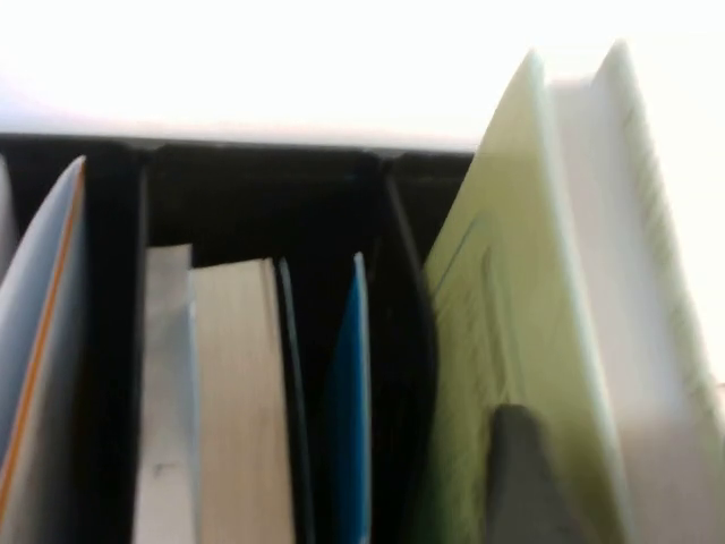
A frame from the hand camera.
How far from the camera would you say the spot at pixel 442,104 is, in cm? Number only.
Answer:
26.2
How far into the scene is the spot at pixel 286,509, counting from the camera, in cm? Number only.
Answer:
16.8
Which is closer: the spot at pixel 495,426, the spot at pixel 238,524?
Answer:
spot at pixel 495,426
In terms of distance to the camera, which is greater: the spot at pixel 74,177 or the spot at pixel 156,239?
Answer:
spot at pixel 156,239
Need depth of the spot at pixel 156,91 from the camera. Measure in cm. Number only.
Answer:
22.1
